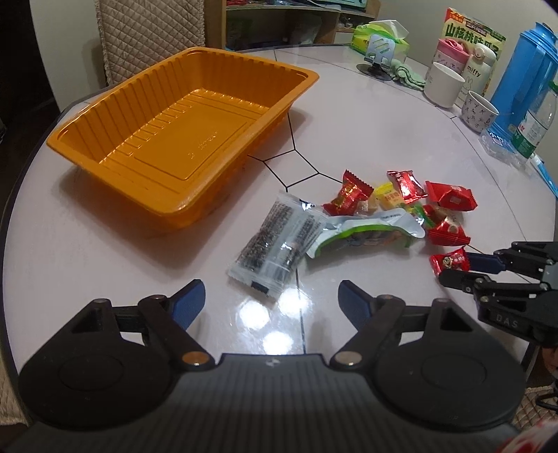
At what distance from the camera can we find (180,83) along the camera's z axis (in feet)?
1.106

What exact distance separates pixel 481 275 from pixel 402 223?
0.090 meters

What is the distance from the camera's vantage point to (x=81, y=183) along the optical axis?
0.249 meters

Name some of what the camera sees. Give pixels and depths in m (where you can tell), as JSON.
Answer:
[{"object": "clear dark-speckled packet", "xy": [279, 244]}, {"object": "snack box", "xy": [474, 38]}, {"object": "blue jug", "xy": [523, 87]}, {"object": "empty orange tray", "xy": [181, 139], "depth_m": 0.295}, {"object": "water bottle", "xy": [537, 122]}, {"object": "green-and-silver pouch", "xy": [363, 233], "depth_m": 0.216}]

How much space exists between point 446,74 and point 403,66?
0.110m

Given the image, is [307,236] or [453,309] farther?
[307,236]

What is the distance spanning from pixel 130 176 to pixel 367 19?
1.503m

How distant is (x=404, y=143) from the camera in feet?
1.131

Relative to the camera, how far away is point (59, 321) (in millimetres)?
160

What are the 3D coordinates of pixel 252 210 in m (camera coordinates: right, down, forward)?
(-0.020, -0.009, 0.247)

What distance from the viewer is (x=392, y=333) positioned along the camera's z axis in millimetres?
71

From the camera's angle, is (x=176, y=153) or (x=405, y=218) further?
(x=176, y=153)

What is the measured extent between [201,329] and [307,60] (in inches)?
21.95

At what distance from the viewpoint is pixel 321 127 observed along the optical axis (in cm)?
33.9

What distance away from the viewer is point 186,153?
0.282 m

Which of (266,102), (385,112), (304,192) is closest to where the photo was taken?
(304,192)

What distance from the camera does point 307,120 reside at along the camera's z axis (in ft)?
1.137

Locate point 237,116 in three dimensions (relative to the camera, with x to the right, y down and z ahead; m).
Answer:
(-0.048, -0.140, 0.330)
